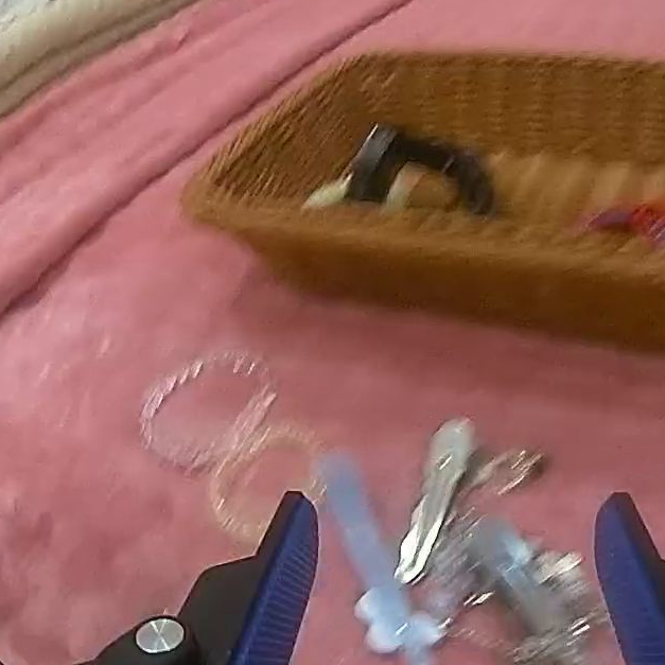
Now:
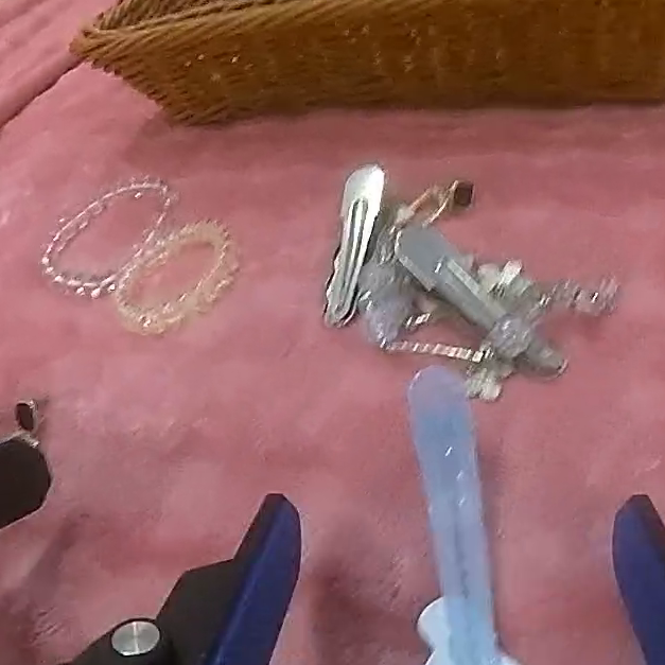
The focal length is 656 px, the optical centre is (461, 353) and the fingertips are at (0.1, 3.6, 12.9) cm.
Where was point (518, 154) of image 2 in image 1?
[599, 414]
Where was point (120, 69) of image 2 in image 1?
[228, 230]
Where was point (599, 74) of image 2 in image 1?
out of view
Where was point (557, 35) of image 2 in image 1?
[657, 306]
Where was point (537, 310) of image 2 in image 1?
[580, 617]
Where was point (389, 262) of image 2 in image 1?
[460, 538]
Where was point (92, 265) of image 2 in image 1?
[188, 435]
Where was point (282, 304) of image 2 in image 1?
[360, 547]
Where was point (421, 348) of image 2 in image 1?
[474, 636]
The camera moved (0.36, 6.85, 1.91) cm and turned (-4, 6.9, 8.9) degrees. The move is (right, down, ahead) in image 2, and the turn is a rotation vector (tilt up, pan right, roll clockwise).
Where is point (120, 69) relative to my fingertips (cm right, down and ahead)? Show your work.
In image 1: (228, 230)
Lens distortion: too large to triangulate
Estimated depth ≈ 22.7 cm
Right of the camera ≈ -14.2 cm
Down from the camera ≈ -11.8 cm
From the fingertips = (right, down, depth) − fingertips = (-14.2, -11.8, 22.7) − (0.1, 3.6, 12.9) = (-14.3, -15.4, 9.8) cm
Between the fingers? no
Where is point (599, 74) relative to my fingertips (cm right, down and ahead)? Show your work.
In image 1: out of view, so can't triangulate
Estimated depth ≈ 22.0 cm
Right of the camera ≈ 5.0 cm
Down from the camera ≈ -10.2 cm
From the fingertips = (right, down, depth) − fingertips = (5.0, -10.2, 22.0) − (0.1, 3.6, 12.9) = (4.9, -13.8, 9.1) cm
Between the fingers? no
